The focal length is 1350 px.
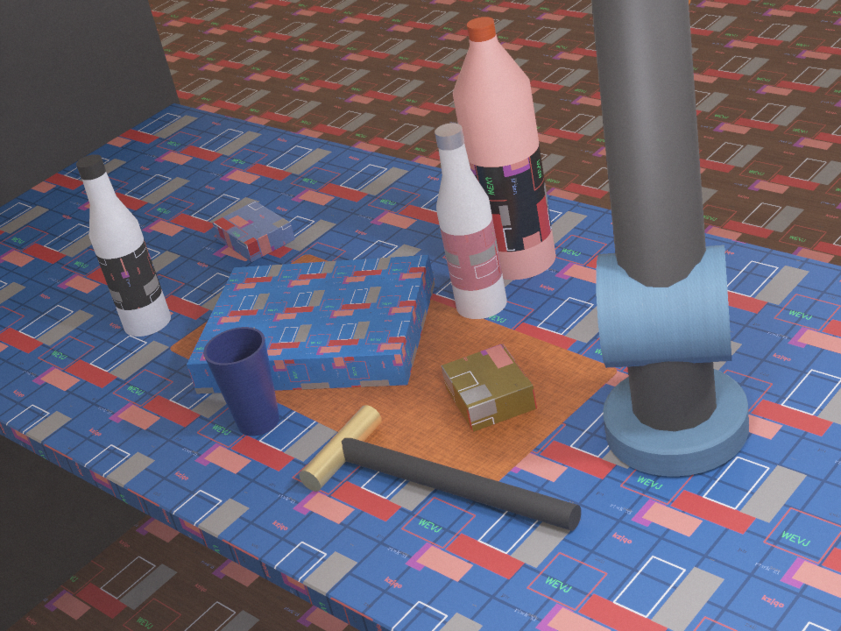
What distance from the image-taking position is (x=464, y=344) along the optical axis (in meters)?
1.523

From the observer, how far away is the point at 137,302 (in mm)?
1635

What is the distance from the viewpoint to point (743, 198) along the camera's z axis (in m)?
2.923

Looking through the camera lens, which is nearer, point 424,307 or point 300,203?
point 424,307

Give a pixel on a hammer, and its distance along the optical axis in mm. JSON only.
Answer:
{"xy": [429, 474], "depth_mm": 1319}

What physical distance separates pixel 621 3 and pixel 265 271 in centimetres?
66.8

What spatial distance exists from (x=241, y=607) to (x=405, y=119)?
5.560ft

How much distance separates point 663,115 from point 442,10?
305.8 cm

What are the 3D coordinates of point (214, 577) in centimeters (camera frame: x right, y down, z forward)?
(-34.6, 43.8, 225.8)

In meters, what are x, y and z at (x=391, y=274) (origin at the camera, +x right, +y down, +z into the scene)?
(-0.035, -0.048, 1.590)

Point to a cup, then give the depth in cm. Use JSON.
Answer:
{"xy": [244, 378], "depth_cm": 140.4}

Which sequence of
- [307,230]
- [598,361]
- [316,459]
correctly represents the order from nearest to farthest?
1. [316,459]
2. [598,361]
3. [307,230]

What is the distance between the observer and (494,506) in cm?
128.8

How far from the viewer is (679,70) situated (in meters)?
1.146

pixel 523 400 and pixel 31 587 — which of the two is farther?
pixel 31 587

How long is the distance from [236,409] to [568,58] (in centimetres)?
244.4

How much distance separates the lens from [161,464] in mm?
1447

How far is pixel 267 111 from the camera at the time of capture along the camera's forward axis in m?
3.739

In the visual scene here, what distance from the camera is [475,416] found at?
1385 millimetres
